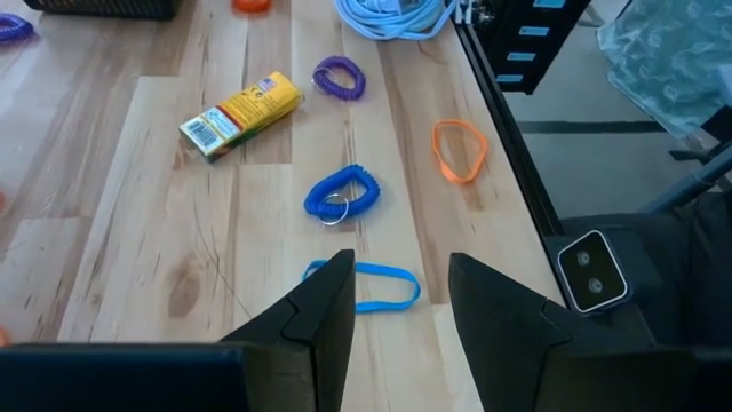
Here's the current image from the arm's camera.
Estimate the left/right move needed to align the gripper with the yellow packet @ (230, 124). left: 11.8 centimeters
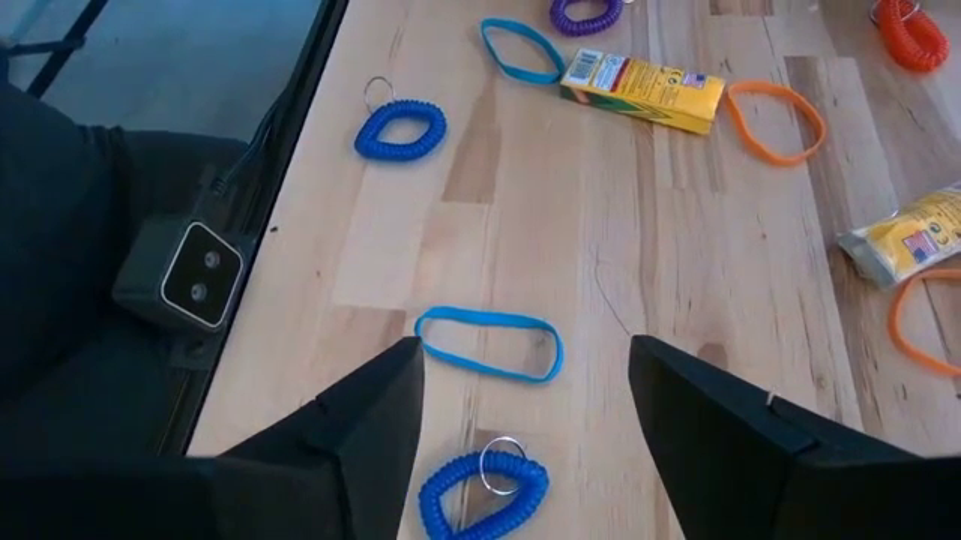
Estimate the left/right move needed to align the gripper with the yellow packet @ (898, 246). right: 18.8 centimeters
